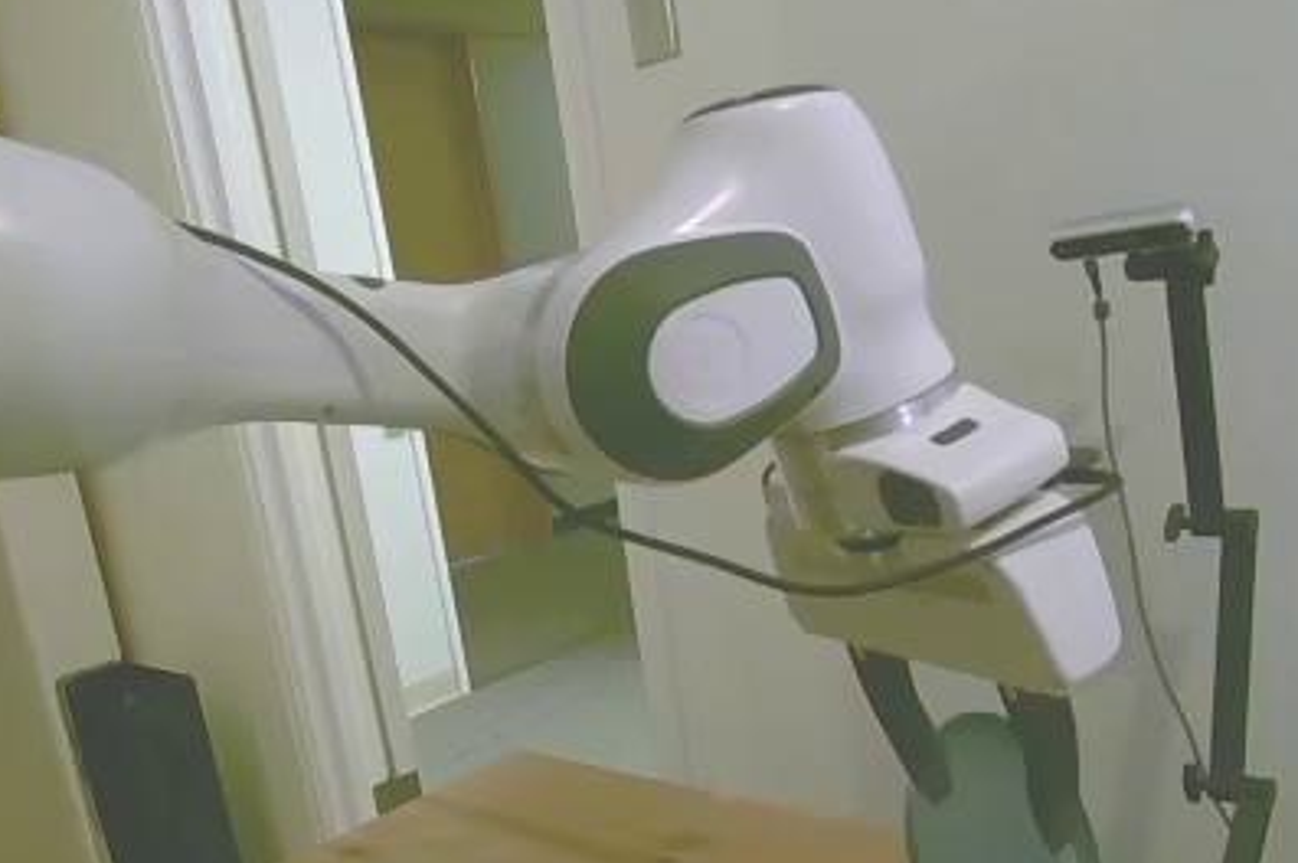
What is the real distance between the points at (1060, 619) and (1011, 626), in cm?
2.4
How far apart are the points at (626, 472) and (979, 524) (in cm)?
13.9
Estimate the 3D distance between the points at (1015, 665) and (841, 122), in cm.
22.7
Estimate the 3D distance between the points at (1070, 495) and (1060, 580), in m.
0.036
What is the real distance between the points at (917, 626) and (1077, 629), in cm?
9.0
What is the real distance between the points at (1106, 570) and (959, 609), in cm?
6.4
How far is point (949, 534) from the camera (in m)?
0.507
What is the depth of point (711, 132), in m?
0.488
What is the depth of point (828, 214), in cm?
49.2
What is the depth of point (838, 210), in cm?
49.3
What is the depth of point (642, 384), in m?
0.457
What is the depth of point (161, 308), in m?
0.404
